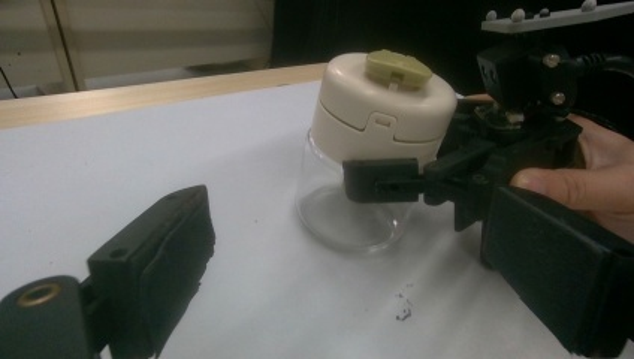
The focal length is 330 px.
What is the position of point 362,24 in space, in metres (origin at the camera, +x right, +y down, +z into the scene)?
(0.139, -0.473, 0.986)

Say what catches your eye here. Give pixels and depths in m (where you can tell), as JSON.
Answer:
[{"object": "jar", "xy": [352, 202]}, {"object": "yellowish knob", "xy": [398, 66], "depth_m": 0.160}]

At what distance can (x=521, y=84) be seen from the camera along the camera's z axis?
0.545ft

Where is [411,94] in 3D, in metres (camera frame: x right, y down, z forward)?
(0.048, -0.043, 0.166)

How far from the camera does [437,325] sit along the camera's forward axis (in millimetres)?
197

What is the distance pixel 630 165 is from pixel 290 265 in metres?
0.191

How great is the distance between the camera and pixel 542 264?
7.4cm

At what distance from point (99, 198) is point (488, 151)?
248 millimetres

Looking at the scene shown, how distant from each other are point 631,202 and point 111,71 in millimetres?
1581

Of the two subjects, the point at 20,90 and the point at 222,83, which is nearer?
the point at 222,83

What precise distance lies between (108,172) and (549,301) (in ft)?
0.900

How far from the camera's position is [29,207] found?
206 mm

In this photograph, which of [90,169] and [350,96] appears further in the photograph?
[90,169]

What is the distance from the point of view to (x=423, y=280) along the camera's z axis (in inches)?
8.75

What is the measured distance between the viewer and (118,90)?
0.395 metres

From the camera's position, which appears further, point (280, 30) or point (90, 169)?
point (280, 30)

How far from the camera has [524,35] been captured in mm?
161

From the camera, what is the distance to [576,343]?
6.5 centimetres
